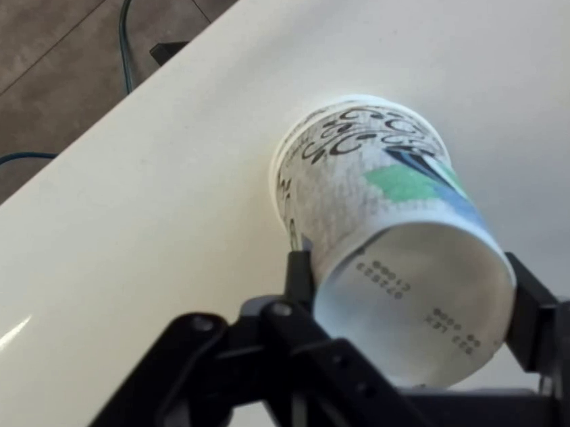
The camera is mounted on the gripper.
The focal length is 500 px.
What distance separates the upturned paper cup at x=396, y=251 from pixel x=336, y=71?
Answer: 14.3 centimeters
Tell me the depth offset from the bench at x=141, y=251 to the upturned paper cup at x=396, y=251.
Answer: -14.6 centimeters
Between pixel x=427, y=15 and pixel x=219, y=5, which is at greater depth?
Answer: pixel x=219, y=5
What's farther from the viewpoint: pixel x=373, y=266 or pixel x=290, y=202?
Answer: pixel x=290, y=202
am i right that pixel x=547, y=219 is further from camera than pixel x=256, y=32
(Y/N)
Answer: Y
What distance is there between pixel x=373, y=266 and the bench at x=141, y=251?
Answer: 17.9 centimeters
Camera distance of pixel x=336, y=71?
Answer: 25.5 centimeters
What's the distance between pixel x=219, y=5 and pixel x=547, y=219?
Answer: 91.8 centimeters
